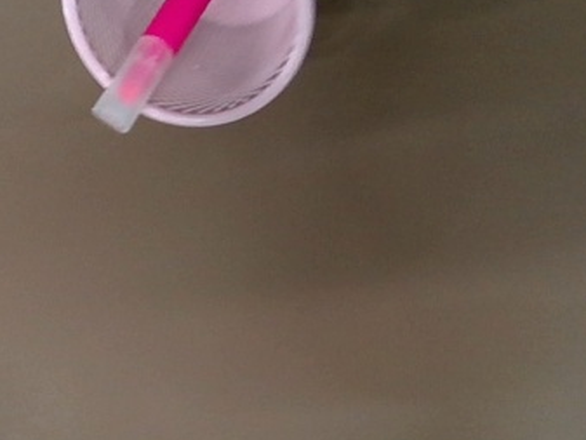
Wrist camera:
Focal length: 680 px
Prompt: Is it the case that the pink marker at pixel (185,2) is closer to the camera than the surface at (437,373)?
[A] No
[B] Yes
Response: B

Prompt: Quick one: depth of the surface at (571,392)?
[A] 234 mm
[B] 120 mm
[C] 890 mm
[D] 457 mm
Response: D

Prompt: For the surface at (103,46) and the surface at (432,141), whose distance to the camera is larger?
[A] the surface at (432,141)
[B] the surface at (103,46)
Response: A

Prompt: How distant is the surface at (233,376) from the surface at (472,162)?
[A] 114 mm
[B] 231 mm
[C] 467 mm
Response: B

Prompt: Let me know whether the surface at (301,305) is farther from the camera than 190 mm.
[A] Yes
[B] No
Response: A

